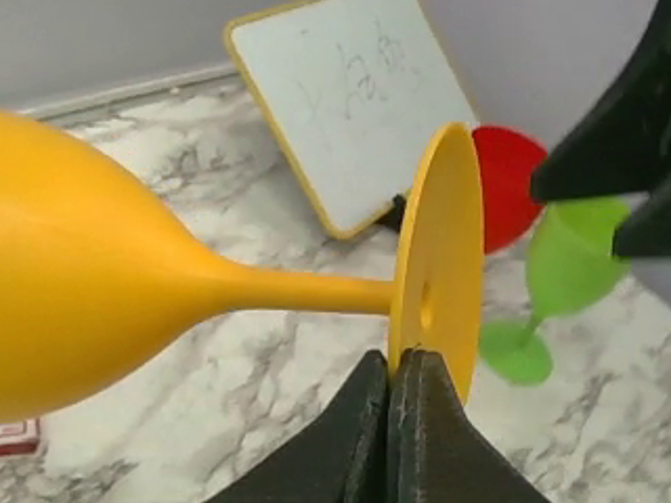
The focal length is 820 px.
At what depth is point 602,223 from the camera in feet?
2.159

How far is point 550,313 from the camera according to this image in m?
0.666

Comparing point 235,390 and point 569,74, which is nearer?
point 235,390

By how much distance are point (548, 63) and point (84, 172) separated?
80.6 cm

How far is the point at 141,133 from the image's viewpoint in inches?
31.72

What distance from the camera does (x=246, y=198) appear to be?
78.2cm

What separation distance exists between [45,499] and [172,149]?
37.1cm

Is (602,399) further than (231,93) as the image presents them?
No

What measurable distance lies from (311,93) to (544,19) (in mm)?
310

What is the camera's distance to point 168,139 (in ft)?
2.667

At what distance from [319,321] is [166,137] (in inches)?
10.01

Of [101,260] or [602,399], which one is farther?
[602,399]

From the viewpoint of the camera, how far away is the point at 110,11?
793 millimetres

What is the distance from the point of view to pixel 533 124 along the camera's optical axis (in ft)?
3.118

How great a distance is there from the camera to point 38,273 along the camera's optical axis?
0.566ft

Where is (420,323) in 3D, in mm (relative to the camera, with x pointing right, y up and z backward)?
(16, -14, -157)

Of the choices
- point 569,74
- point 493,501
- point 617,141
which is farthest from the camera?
point 569,74

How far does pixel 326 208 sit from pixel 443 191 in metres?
0.567

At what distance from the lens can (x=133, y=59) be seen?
0.854 m

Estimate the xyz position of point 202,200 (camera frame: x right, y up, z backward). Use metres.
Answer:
(-0.118, 0.046, -0.763)

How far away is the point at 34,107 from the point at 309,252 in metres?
0.286

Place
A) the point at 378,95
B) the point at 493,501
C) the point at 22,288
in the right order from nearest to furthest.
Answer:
the point at 493,501
the point at 22,288
the point at 378,95

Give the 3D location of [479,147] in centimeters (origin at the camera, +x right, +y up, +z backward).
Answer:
(11.8, 8.5, -66.8)
